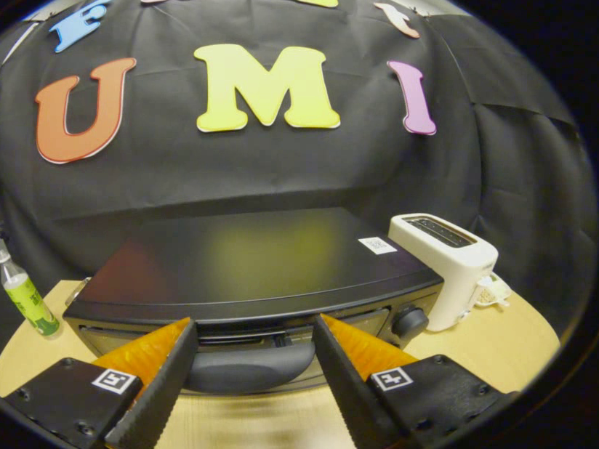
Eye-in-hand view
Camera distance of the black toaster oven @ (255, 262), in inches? That's 8 in.
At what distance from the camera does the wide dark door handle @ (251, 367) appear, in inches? I'd estimate 4 in.
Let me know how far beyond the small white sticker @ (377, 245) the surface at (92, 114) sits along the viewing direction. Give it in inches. About 4 in further away.
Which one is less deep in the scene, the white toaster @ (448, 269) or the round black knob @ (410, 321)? The round black knob is the nearer one.
